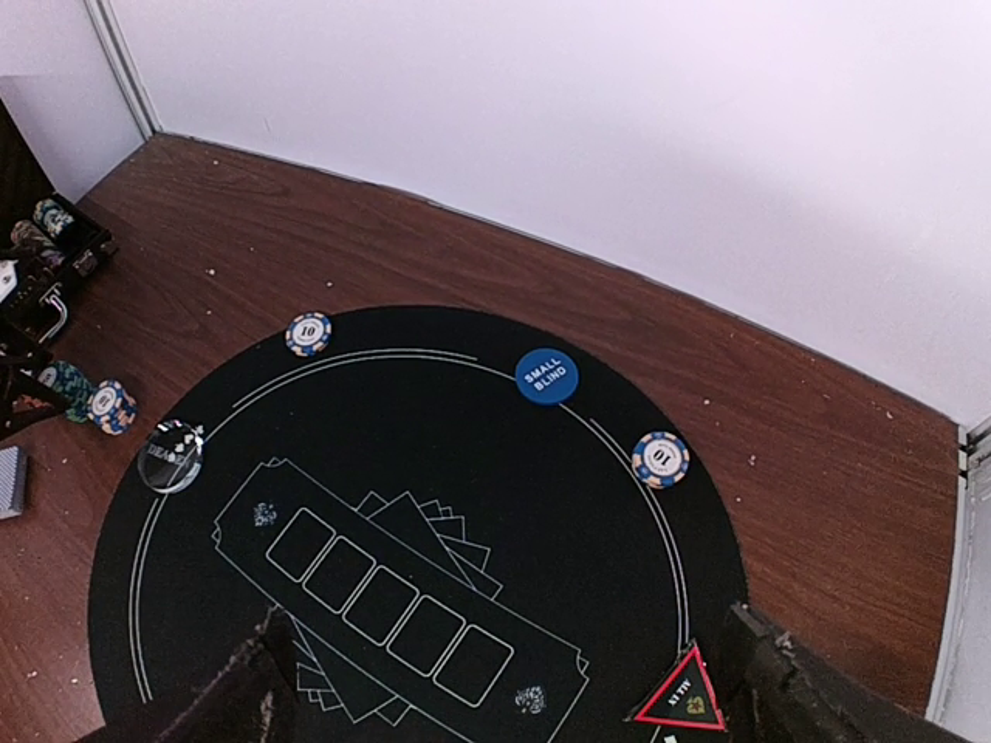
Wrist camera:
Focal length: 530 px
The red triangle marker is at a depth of 266 millimetres.
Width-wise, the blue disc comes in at 50 millimetres.
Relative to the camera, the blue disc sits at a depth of 400 millimetres.
